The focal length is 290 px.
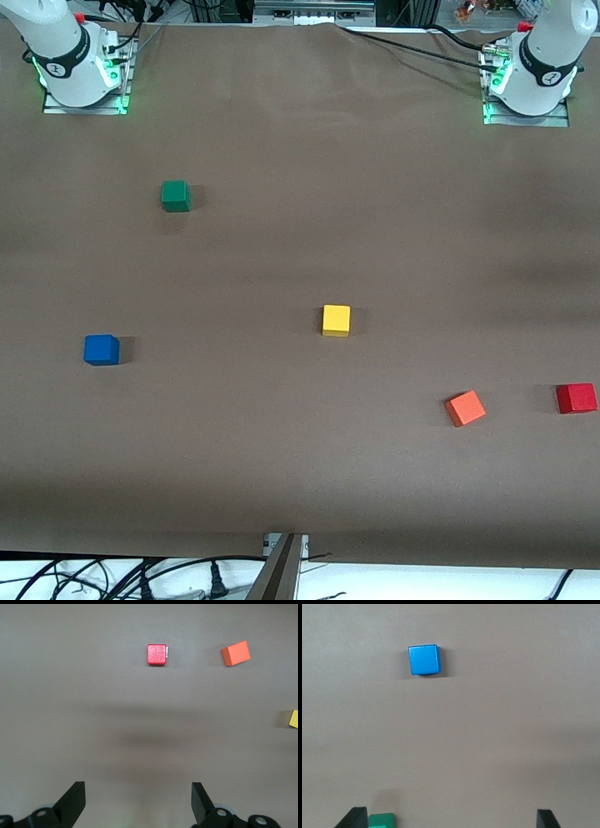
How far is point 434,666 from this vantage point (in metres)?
0.512

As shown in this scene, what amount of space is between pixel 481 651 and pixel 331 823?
47.3 cm

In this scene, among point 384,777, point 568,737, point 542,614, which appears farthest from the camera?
point 384,777

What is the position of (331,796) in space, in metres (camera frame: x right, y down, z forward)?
(-0.245, 0.166, 0.617)

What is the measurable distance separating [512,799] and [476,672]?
0.892ft

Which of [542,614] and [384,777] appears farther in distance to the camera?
[384,777]

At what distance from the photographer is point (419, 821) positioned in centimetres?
61.4

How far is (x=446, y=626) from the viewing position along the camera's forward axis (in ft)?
1.789

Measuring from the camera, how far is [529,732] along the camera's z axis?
568mm

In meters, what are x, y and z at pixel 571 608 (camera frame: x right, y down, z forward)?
(0.228, -0.203, 0.523)

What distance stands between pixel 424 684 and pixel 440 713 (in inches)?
2.51

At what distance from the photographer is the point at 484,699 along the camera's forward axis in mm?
563

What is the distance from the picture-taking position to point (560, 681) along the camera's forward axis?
0.547m

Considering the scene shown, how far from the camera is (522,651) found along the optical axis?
0.543 metres

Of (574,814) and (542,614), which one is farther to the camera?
(574,814)

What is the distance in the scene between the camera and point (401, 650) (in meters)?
0.559

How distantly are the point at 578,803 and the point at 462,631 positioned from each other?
0.425 metres

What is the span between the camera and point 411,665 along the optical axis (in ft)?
1.686

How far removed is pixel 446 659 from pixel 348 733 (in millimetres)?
245

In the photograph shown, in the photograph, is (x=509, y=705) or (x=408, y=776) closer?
(x=509, y=705)

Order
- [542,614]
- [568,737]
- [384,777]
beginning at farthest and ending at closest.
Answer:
[384,777] → [568,737] → [542,614]

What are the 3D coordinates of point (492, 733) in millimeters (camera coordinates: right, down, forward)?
(84, 34, 573)

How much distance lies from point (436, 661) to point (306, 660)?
0.852ft
